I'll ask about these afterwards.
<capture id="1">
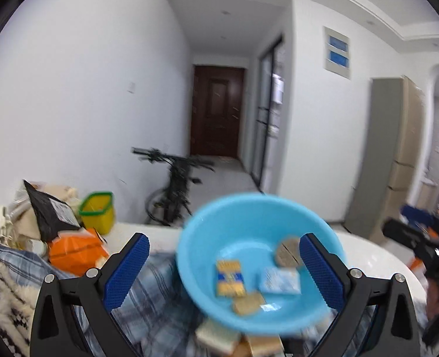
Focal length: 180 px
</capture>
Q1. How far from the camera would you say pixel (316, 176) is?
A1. 160 centimetres.

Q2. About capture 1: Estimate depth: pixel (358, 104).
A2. 131 centimetres.

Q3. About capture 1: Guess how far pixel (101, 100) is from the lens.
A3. 76 centimetres.

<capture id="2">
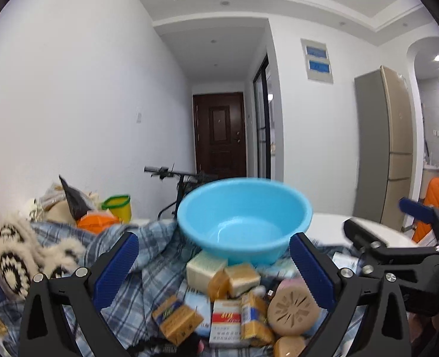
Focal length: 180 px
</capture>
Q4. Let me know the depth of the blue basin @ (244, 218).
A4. 54 centimetres.

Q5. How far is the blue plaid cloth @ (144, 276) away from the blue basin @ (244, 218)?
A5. 35 centimetres.

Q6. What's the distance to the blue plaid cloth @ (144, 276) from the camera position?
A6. 27 centimetres.

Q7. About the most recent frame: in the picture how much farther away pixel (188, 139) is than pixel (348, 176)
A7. 192 centimetres.

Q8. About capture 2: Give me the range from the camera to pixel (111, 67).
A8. 86 centimetres.

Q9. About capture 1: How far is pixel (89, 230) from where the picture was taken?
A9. 34 centimetres.

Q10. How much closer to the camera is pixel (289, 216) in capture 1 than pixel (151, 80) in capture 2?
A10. 118 centimetres.

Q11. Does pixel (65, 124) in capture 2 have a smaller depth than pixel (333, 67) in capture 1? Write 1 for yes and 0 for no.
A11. 1

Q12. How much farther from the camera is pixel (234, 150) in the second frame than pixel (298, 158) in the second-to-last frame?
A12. 281 centimetres.

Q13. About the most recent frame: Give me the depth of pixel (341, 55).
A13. 135 centimetres.

